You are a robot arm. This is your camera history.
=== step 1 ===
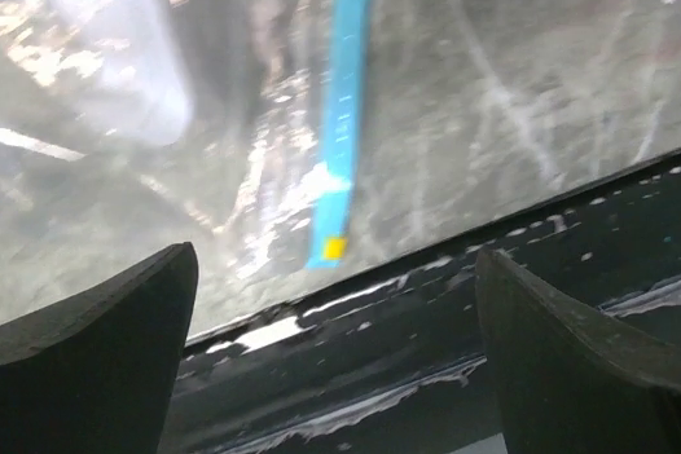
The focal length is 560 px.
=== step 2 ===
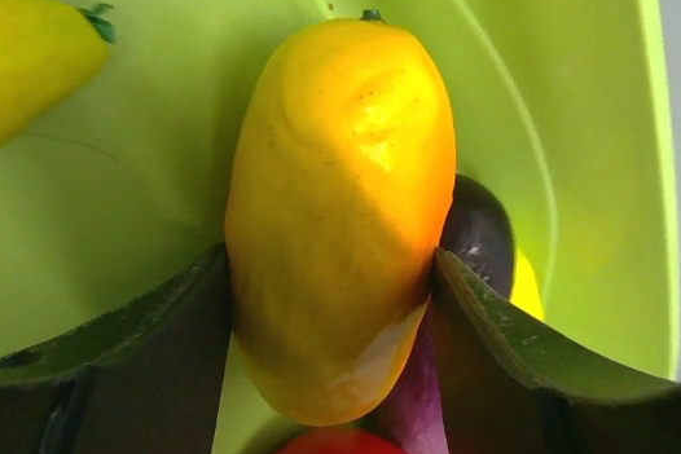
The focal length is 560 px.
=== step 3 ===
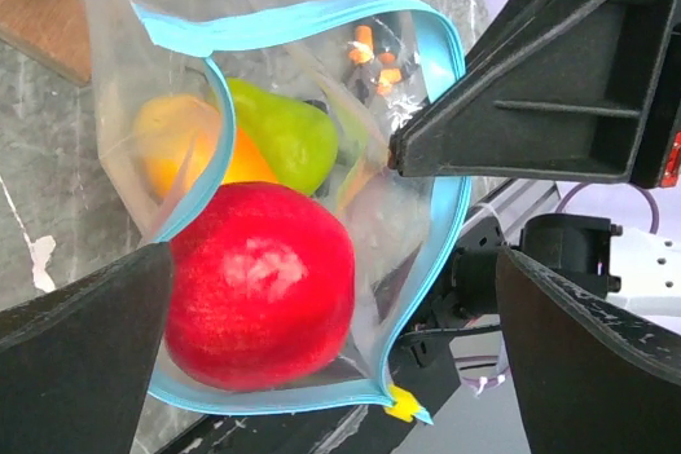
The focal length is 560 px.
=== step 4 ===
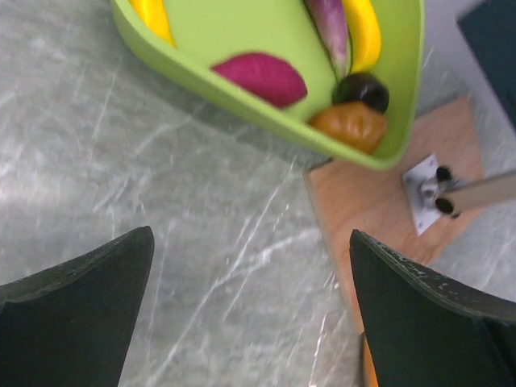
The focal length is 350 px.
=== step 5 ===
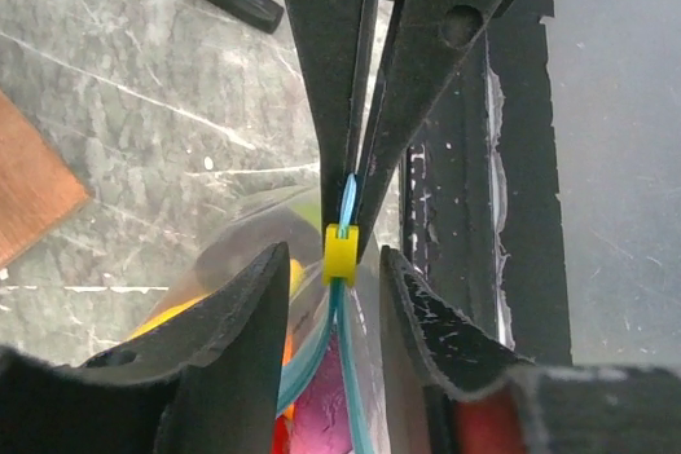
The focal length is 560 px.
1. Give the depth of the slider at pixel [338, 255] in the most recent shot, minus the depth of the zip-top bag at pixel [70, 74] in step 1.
-9.5 cm
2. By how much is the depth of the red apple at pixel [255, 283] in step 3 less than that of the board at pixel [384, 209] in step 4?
32.7 cm
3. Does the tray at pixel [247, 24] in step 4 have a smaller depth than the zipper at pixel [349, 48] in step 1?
no
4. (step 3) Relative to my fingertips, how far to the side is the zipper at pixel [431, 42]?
right: 2.8 cm
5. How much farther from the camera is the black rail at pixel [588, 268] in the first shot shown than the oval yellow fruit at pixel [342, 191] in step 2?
16.7 cm
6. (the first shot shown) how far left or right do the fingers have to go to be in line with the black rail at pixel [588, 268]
right: 12.3 cm
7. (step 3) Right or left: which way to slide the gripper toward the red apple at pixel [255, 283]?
left
